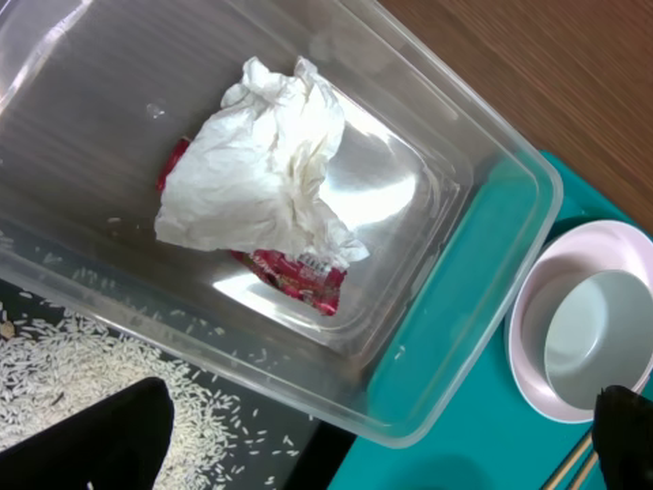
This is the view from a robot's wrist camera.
Is the large pinkish-white plate located at (606, 245) on the gripper's right or left side? -> right
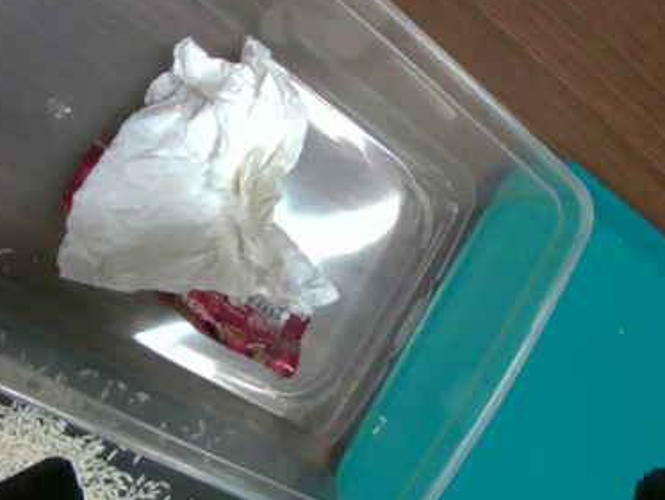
Is the red sauce packet located at (254, 327) on the gripper's right or left side? -> left
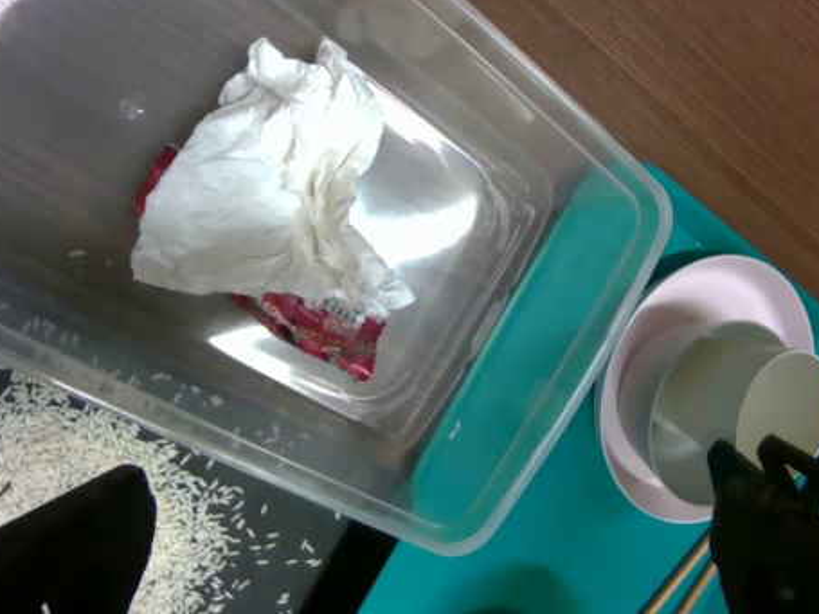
Is the red sauce packet located at (332, 334) on the gripper's right or left side? -> left
